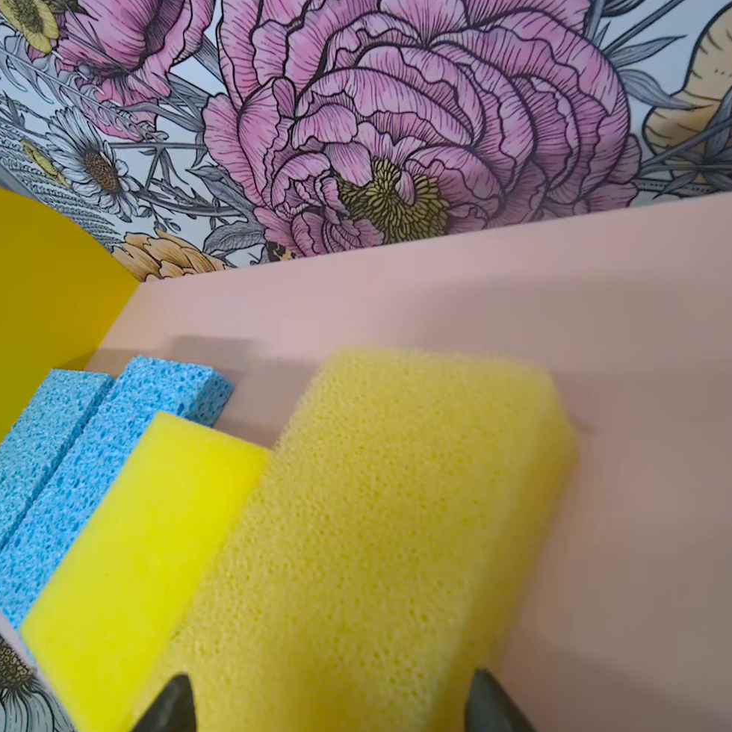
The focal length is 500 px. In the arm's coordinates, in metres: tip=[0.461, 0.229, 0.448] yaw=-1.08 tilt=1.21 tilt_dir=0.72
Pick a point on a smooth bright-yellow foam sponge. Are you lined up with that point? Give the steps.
Smooth bright-yellow foam sponge: at (106, 615)
Spot straight below the gripper: (350, 710)
Gap right in the image ≈ -0.084 m
Gap up in the image ≈ 0.032 m
Image right, in the arm's axes = (cos(yaw), sin(yaw)) = (cos(-1.08), sin(-1.08)) = (0.471, -0.882)
Image up, in the arm's axes = (-sin(yaw), cos(yaw)) = (0.882, 0.471)
Move = gap right × image right + gap up × image up = -0.084 × (0.471, -0.882) + 0.032 × (0.882, 0.471) = (-0.011, 0.089) m
New position = tip + move = (0.461, 0.229) + (-0.011, 0.089) = (0.450, 0.318) m
Length of the move = √((-0.011)² + 0.089²) = 0.090 m
Lined up (within 0.02 m)? 0.090 ≥ 0.02, so no
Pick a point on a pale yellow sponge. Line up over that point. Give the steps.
Pale yellow sponge: at (350, 615)
Spot straight below the gripper: (350, 710)
Gap right in the image ≈ 0.001 m
Gap up in the image ≈ 0.017 m
Image right, in the arm's axes = (cos(yaw), sin(yaw)) = (cos(-1.08), sin(-1.08)) = (0.471, -0.882)
Image up, in the arm's axes = (-sin(yaw), cos(yaw)) = (0.882, 0.471)
Move = gap right × image right + gap up × image up = 0.001 × (0.471, -0.882) + 0.017 × (0.882, 0.471) = (0.015, 0.007) m
New position = tip + move = (0.461, 0.229) + (0.015, 0.007) = (0.476, 0.236) m
Length of the move = √(0.015² + 0.007²) = 0.017 m
Lined up already (within 0.02 m)? 0.017 < 0.02, so yes
